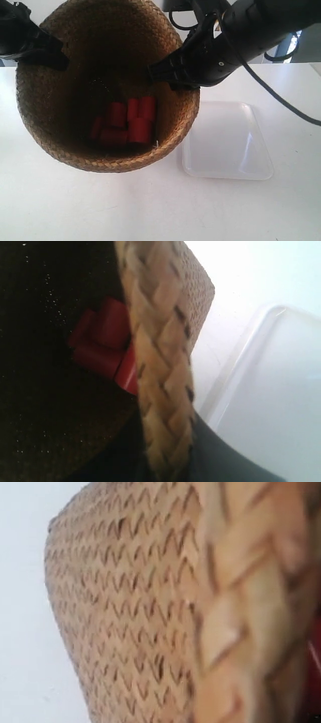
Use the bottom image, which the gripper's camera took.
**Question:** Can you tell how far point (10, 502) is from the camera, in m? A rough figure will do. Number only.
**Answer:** 0.45

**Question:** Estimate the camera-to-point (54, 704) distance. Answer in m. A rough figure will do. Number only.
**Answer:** 0.39

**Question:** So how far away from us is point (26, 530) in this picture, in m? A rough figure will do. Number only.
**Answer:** 0.44

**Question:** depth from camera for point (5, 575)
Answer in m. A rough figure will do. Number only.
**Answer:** 0.43

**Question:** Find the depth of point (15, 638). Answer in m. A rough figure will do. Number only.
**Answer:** 0.41

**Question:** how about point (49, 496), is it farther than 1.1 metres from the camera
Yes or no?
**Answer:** no

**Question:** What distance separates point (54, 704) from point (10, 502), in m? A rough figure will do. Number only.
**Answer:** 0.17

